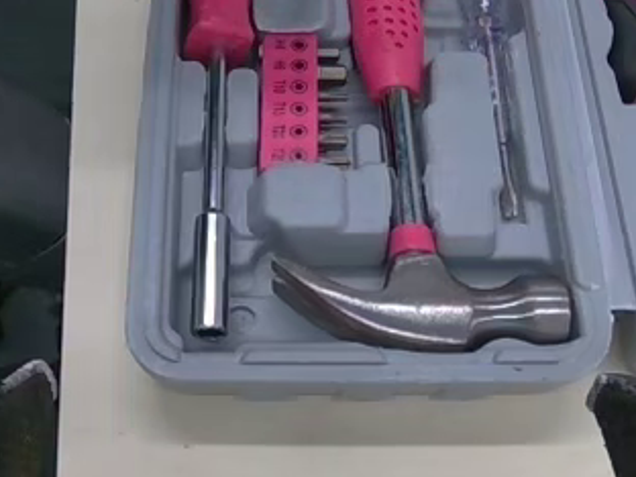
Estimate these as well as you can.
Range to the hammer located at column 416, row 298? About 20.2 cm
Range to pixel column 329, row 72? About 23.8 cm
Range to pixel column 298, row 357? About 18.9 cm
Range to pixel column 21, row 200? About 38.0 cm
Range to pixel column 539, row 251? About 21.4 cm
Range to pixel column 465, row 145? About 22.5 cm
